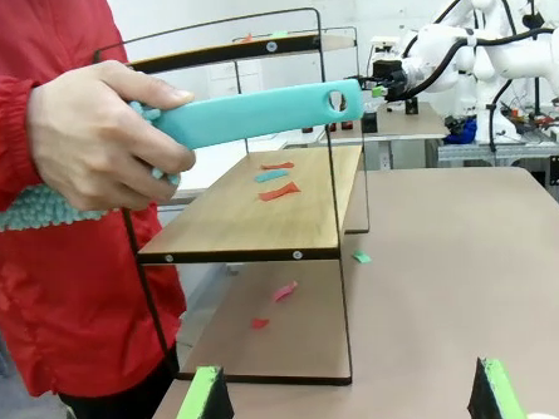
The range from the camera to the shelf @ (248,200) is 54.4 centimeters.
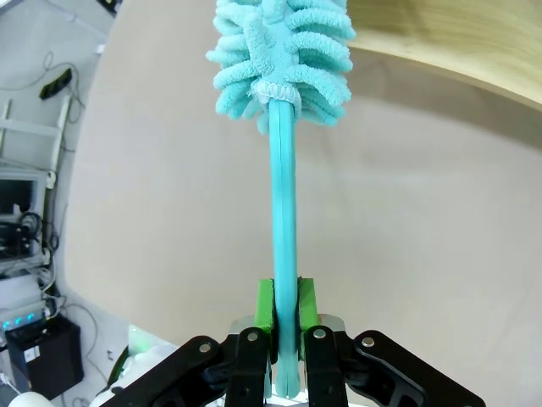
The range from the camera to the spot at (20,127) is 127.0 centimeters.
